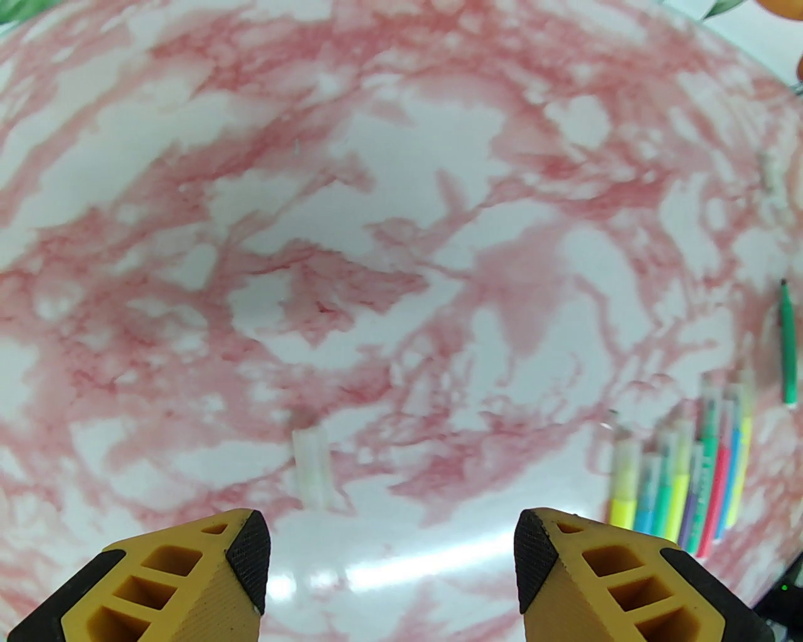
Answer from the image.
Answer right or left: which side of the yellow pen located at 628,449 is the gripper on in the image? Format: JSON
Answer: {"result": "left"}
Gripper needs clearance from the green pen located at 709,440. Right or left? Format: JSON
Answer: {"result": "left"}
